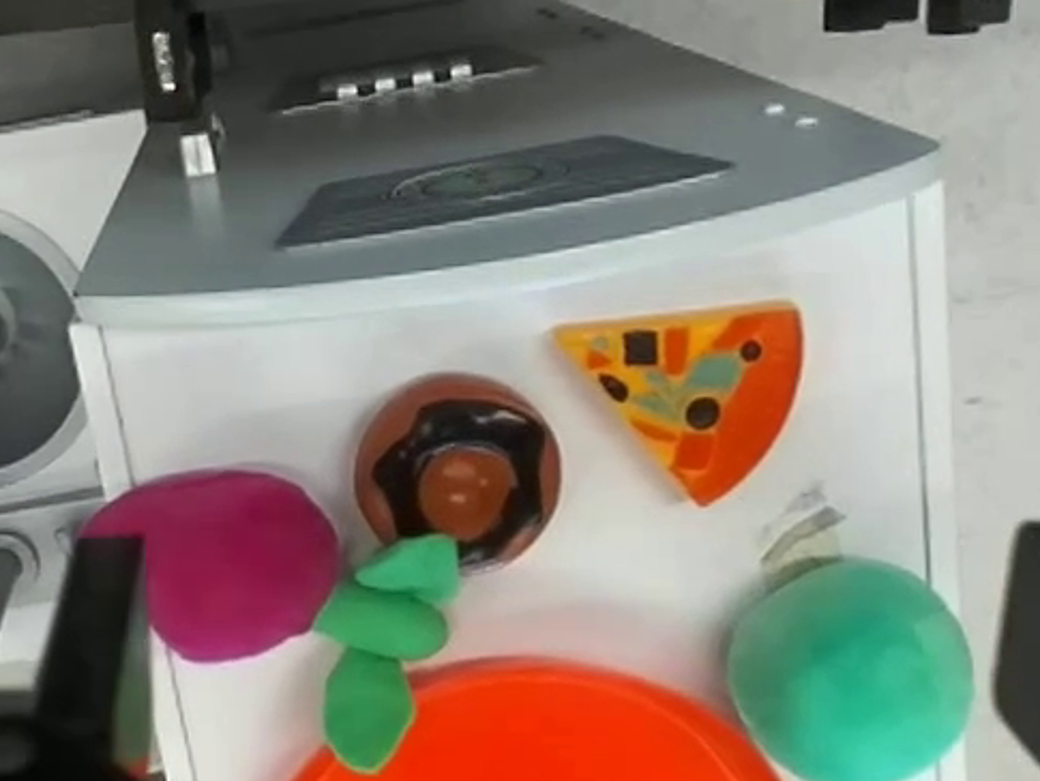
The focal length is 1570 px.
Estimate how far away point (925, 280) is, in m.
0.46
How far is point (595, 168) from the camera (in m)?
0.49
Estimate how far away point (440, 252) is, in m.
0.43
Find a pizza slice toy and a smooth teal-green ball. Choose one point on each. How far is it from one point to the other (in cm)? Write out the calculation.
Pizza slice toy: pixel (695, 372), depth ≈ 45.7 cm
Smooth teal-green ball: pixel (848, 646), depth ≈ 44.9 cm
Gap in the image plane ≈ 8.9 cm
Depth gap = 45.7 - 44.9 = 0.8 cm
Straight-line distance = √(gap in the image plane² + depth gap²) = √(8.9² + 0.8²) = 8.9 cm
